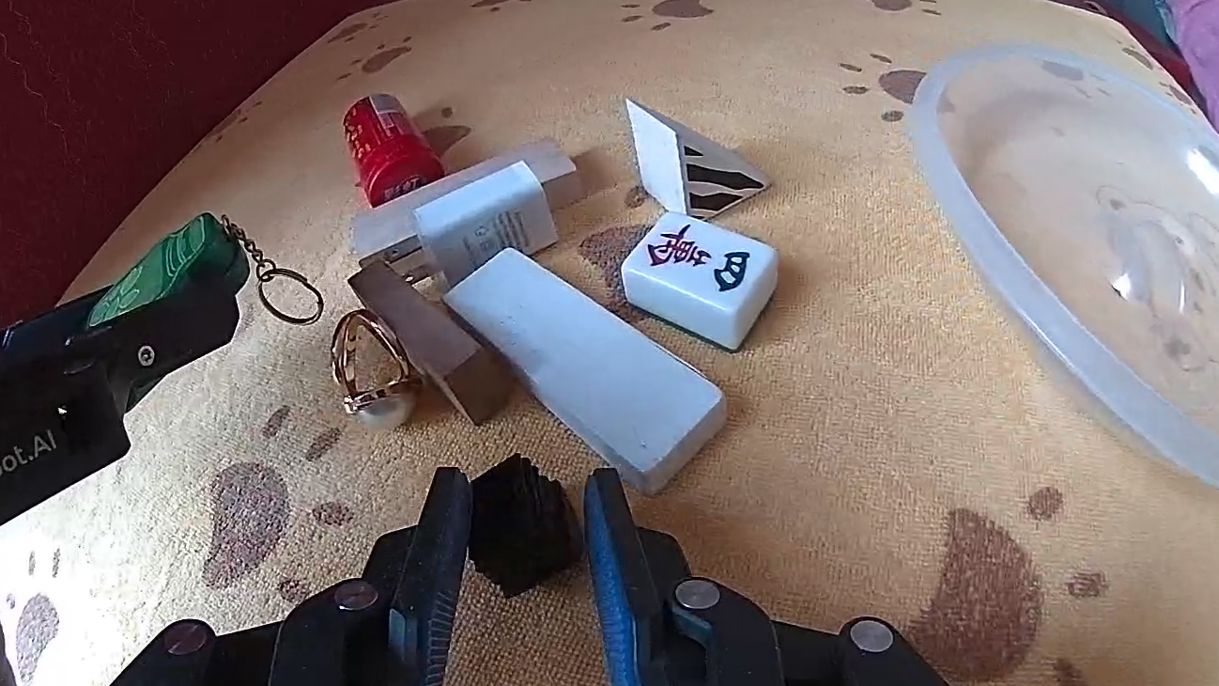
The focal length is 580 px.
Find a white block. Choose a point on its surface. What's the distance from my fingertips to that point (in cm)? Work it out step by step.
Where the fingertips would meet: pixel (535, 496), depth ≈ 12.9 cm
White block: pixel (623, 392), depth ≈ 14.2 cm
Ahead = object depth - fingertip depth = 14.2 - 12.9 = 1.3 cm
Right of the fingertips ≈ 2.2 cm
Down from the fingertips ≈ -2.3 cm
Straight-line distance = √(ahead² + right² + down²) = √(1.3² + 2.2² + (-2.3)²) = 3.4 cm
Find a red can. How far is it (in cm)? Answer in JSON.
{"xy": [393, 158], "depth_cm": 22.1}
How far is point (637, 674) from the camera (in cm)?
6.7
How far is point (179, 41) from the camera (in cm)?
38.5
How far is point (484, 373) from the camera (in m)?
0.154
